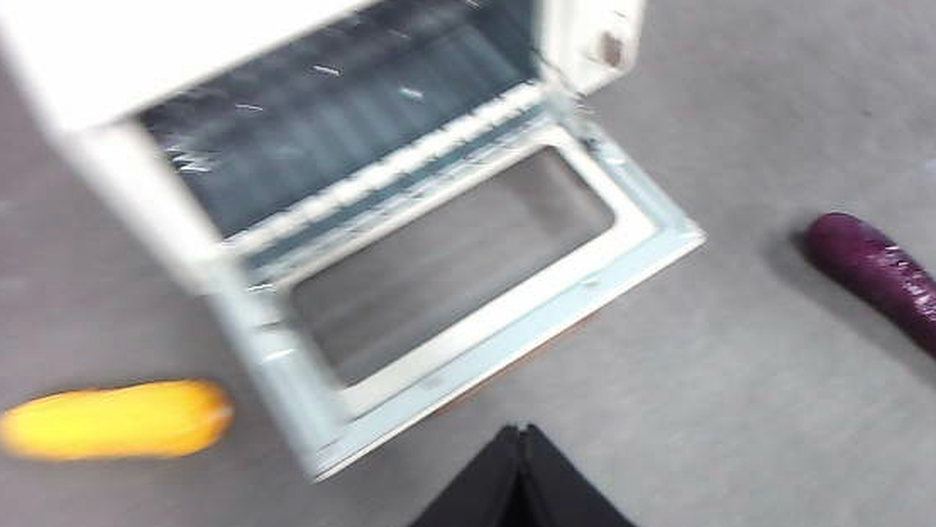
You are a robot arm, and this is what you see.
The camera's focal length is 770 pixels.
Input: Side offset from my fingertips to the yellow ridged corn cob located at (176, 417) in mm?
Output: left: 207 millimeters
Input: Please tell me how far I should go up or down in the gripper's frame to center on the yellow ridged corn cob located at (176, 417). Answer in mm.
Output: down: 161 millimeters
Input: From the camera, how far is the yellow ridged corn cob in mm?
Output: about 466 millimeters
